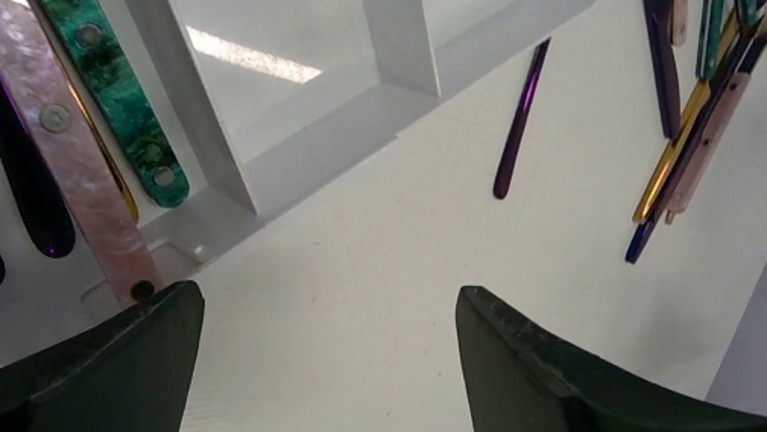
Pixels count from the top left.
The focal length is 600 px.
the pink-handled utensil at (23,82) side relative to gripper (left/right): left
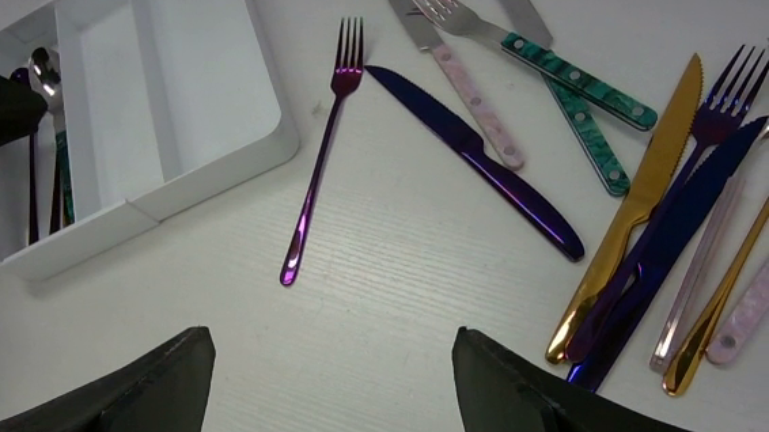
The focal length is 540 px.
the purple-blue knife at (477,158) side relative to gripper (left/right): right
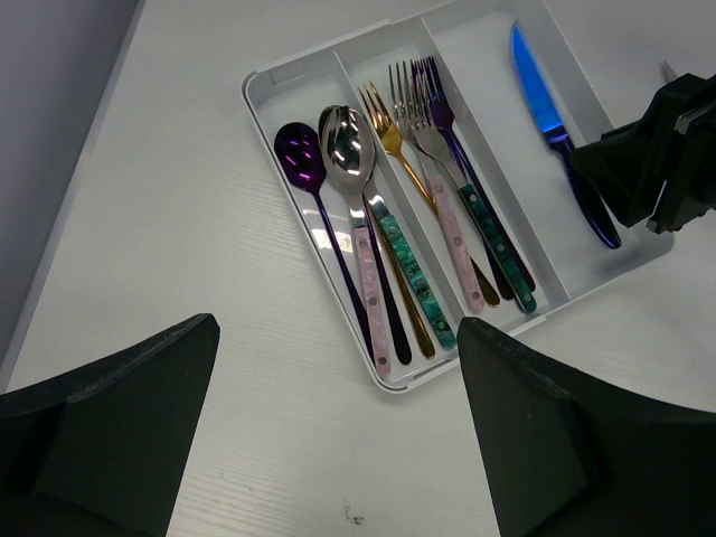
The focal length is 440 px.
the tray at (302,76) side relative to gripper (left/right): left
